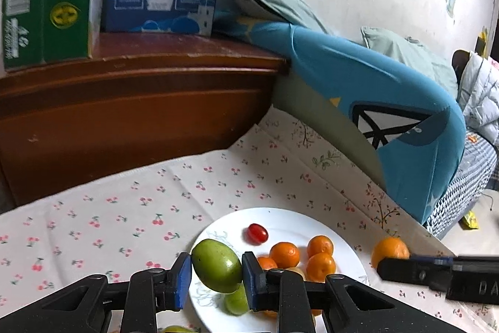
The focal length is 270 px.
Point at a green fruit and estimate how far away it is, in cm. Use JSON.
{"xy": [217, 266], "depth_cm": 13.8}
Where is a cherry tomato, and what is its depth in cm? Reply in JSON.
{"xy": [257, 234], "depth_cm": 30.7}
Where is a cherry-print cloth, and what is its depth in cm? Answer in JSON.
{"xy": [121, 224], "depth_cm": 30.5}
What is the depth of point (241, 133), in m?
0.474
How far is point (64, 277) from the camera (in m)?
0.239
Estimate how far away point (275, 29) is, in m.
0.423
